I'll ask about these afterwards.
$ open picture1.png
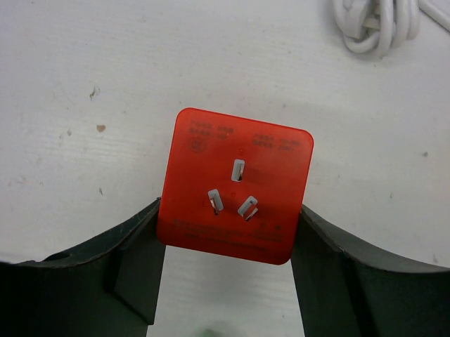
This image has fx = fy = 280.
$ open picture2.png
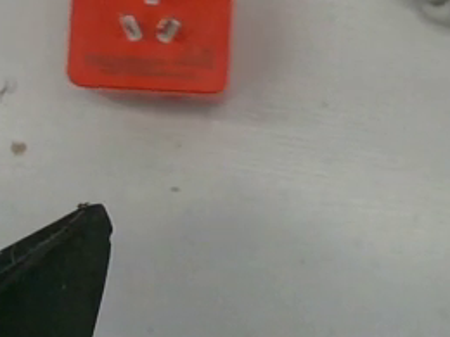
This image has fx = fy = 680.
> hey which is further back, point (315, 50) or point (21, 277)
Farther: point (315, 50)
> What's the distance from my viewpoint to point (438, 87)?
31.5 centimetres.
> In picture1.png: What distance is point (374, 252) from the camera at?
It's about 7.8 centimetres away.
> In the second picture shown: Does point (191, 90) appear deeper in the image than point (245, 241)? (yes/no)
No
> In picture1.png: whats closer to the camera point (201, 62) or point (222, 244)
Point (222, 244).
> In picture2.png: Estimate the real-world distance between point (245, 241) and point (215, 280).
Just about 2.2 centimetres.
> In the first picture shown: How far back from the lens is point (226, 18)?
It's 21.1 centimetres away.
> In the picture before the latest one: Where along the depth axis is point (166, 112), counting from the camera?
It's 20.8 centimetres away.
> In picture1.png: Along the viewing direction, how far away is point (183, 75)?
Point (183, 75) sits about 20.9 centimetres away.
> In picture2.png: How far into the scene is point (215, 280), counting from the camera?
The camera is 31.1 centimetres from point (215, 280).
